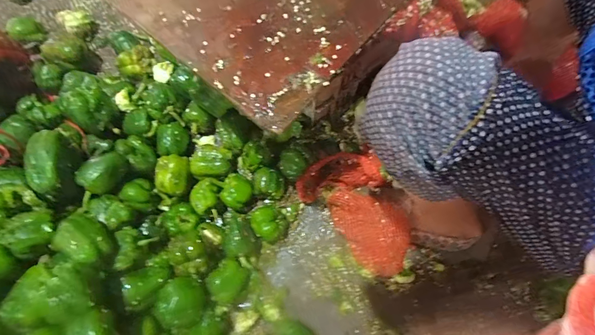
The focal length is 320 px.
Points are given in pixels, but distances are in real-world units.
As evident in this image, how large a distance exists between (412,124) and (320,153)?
40.4cm

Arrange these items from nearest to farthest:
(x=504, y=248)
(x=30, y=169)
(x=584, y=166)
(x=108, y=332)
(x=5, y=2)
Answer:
(x=584, y=166), (x=108, y=332), (x=30, y=169), (x=504, y=248), (x=5, y=2)

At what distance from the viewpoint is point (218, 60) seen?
39.0 cm

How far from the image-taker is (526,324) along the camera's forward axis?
58.5 cm

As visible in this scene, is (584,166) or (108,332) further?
(108,332)

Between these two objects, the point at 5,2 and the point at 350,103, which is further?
the point at 5,2

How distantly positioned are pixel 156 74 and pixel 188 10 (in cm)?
30.1

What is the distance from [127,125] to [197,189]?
0.207 m

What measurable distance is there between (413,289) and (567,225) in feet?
1.185

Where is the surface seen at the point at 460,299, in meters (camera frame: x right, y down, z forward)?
(0.304, 0.246, 0.600)

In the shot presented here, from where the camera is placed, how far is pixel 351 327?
576 mm

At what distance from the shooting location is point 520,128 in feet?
0.873

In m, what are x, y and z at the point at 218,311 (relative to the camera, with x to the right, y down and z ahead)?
(-0.134, 0.247, 0.552)

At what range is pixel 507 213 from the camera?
30.7 cm

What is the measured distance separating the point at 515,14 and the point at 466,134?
631 mm

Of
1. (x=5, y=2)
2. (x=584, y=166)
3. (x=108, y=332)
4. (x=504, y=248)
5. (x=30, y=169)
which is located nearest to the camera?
(x=584, y=166)

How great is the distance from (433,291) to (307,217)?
0.887 feet

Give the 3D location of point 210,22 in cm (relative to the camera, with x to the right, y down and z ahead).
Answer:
(-10.9, -18.3, 40.7)

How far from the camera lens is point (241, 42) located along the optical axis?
397mm

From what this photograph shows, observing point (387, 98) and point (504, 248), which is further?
point (504, 248)

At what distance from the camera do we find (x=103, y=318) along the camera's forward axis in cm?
43.9

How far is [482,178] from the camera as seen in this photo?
29.3 cm

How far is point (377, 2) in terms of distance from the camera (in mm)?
408
